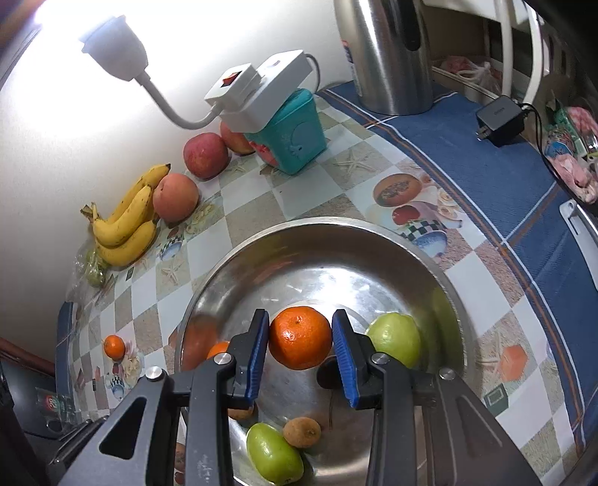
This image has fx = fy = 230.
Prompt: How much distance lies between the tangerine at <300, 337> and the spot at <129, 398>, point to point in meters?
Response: ~0.085 m

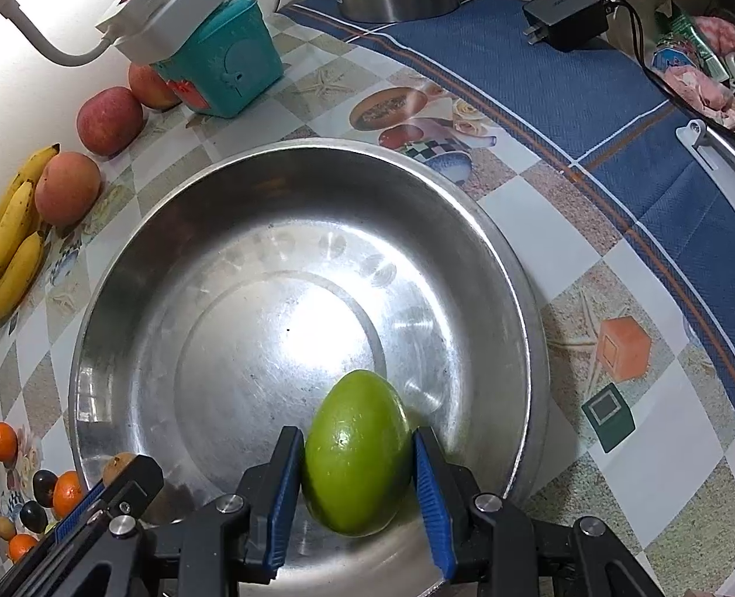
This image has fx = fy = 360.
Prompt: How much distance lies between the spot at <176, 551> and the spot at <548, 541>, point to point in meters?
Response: ~0.086 m

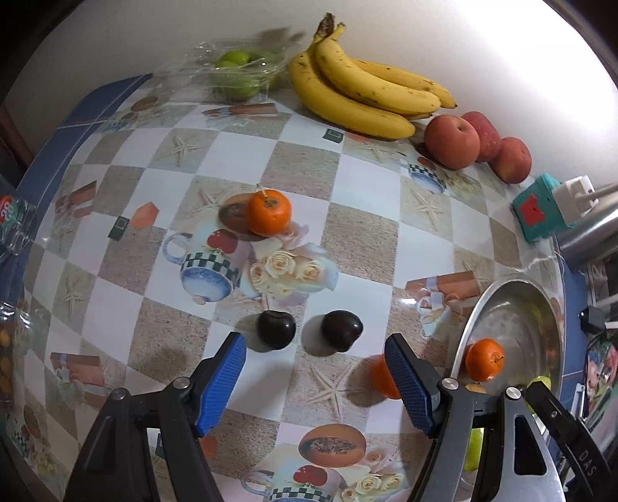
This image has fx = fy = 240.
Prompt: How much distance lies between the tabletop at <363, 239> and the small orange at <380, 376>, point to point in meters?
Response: ~0.112 m

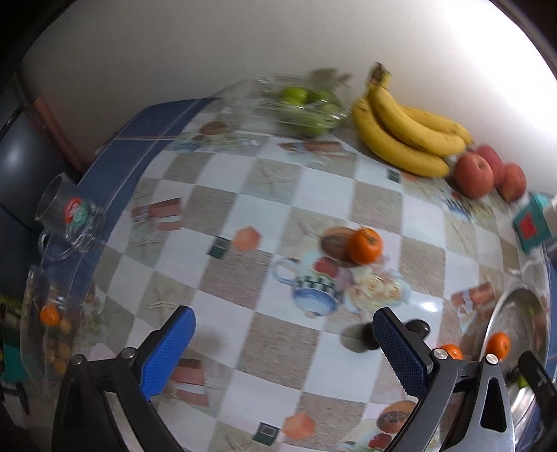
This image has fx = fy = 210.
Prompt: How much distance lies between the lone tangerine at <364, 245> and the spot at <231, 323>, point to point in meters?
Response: ~0.147 m

